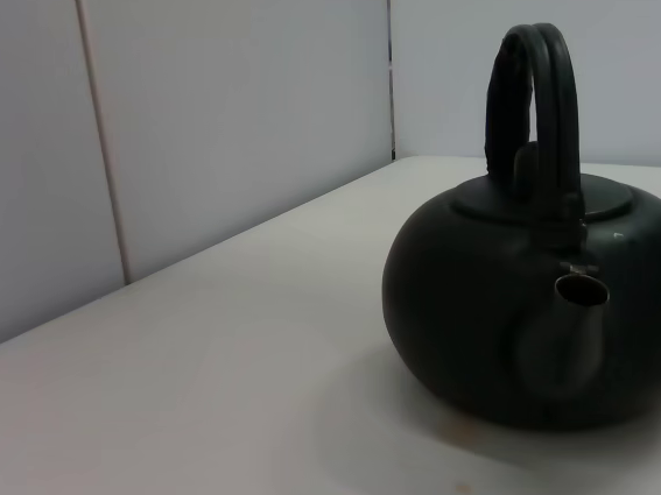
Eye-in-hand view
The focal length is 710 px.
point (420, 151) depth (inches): 32.3
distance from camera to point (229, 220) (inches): 23.1
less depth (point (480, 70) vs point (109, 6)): point (109, 6)
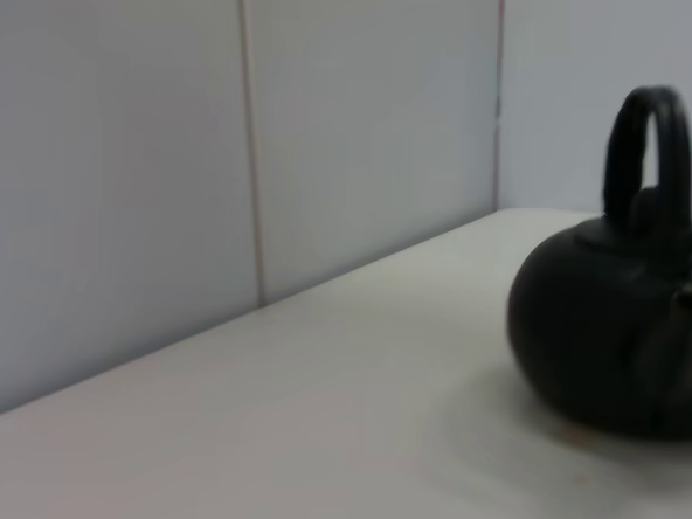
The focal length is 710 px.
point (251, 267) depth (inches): 21.6
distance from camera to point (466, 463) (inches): 12.8
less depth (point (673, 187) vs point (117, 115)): point (673, 187)
